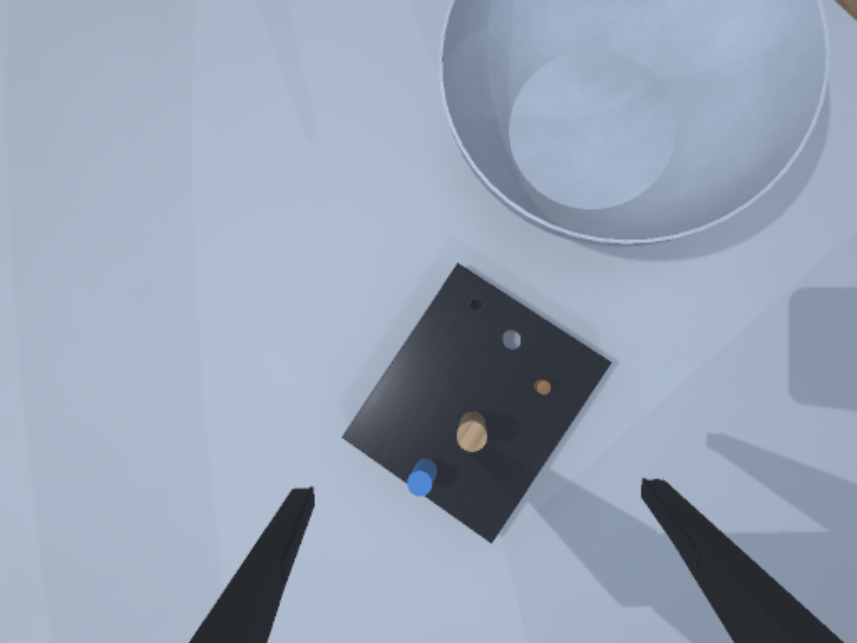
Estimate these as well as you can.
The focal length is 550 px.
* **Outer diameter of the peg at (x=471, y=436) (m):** 0.012
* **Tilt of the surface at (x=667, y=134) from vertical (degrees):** 88
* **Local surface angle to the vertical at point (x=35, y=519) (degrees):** 90
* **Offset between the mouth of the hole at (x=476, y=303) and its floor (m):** 0.005
